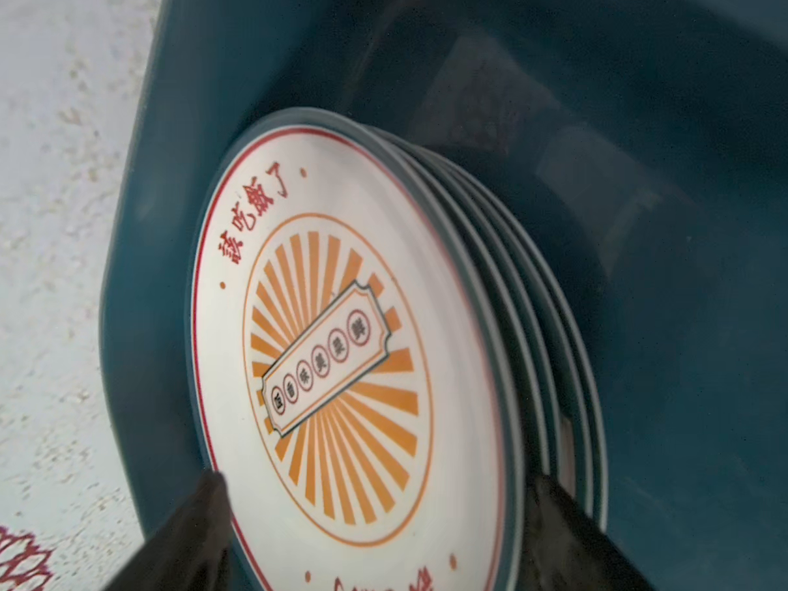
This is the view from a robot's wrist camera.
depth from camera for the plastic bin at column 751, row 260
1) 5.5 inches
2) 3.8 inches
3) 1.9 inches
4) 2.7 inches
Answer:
2) 3.8 inches
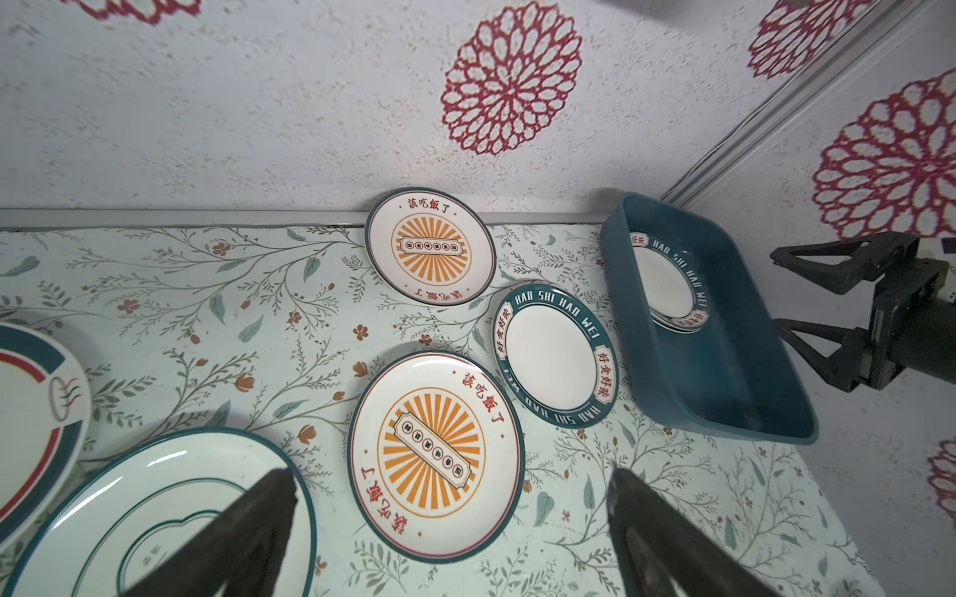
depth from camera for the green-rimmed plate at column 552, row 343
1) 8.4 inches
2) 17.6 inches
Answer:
2) 17.6 inches
